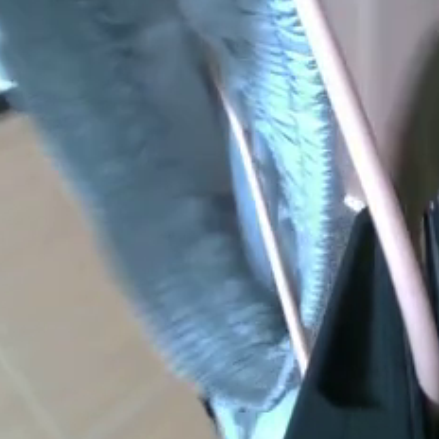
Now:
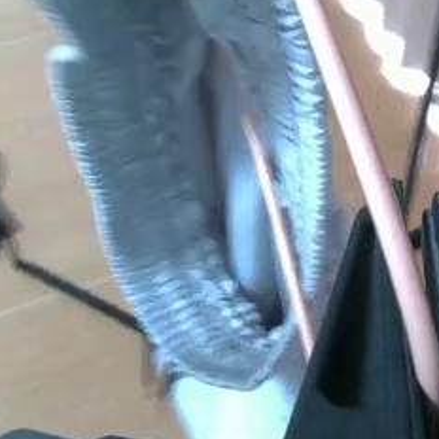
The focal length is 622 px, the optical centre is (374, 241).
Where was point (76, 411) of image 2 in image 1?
out of view
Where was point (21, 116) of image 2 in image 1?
out of view
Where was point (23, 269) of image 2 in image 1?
out of view
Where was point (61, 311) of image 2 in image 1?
out of view
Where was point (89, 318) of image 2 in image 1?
out of view
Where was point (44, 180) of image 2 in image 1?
out of view
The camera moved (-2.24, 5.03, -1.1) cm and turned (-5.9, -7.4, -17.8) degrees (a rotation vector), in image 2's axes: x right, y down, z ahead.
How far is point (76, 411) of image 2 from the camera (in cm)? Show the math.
Same point in image 1: out of view, so can't triangulate
Depth by eye ≈ 109.2 cm
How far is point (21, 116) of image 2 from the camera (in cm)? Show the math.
Same point in image 1: out of view, so can't triangulate
Depth by eye ≈ 149.2 cm
